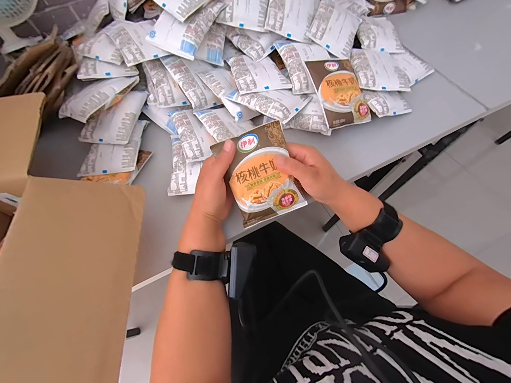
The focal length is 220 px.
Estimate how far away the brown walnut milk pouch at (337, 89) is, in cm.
39.1
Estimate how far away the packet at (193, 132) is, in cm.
39.0
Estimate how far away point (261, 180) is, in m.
0.301
